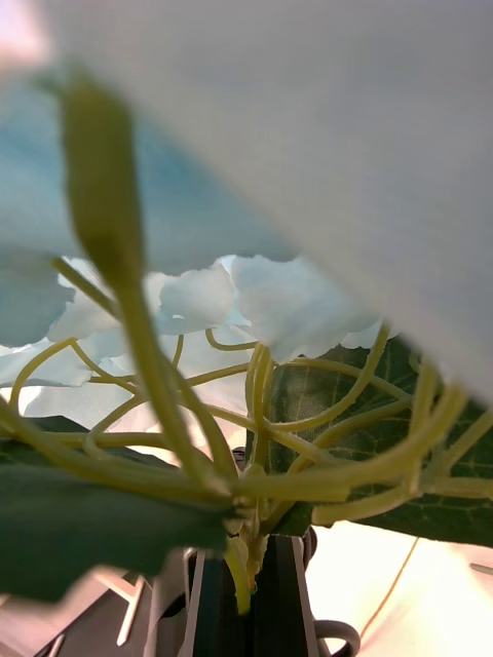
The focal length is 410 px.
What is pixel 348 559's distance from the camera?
0.520m

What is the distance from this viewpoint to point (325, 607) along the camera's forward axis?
49.5cm

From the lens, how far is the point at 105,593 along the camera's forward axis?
9.679ft

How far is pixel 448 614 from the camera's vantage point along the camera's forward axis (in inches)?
14.96
